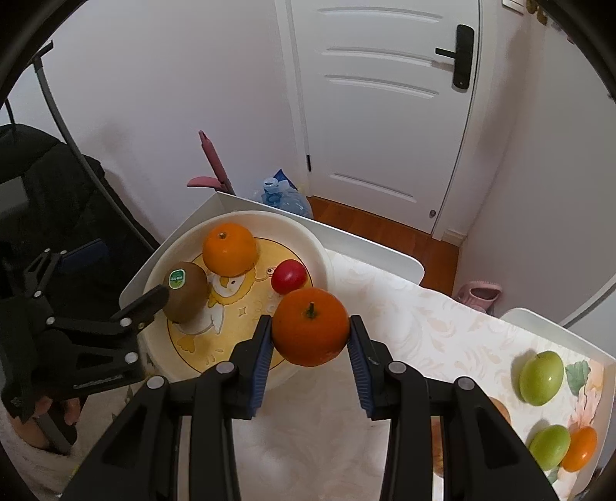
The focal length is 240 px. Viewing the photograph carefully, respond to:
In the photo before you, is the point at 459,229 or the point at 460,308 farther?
the point at 459,229

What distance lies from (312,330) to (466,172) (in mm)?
1067

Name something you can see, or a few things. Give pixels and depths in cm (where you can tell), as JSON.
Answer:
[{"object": "red fruit", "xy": [289, 276], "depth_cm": 21.2}, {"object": "flowered cloth", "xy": [404, 332], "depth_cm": 19.7}, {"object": "water bottle", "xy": [283, 197]}, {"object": "brownish fruit", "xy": [503, 410]}, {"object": "small orange fruit", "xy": [581, 447]}]

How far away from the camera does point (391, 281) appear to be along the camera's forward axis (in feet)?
0.740

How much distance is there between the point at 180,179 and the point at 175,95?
284mm

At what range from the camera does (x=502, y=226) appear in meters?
0.593

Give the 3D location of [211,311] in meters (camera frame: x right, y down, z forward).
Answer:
(-0.098, 0.050, 0.221)

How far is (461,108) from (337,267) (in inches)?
34.92

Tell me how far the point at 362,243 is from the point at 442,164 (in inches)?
36.44

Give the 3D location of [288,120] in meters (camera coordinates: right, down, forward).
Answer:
(-0.100, -0.708, 1.019)

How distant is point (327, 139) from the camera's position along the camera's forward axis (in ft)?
3.496

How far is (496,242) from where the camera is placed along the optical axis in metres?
0.622

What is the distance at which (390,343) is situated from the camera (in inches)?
7.60

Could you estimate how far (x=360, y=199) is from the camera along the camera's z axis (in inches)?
50.31

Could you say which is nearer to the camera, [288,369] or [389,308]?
[288,369]

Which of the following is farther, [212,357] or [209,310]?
[209,310]

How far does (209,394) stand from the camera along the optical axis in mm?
62

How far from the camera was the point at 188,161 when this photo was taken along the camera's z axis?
660 millimetres
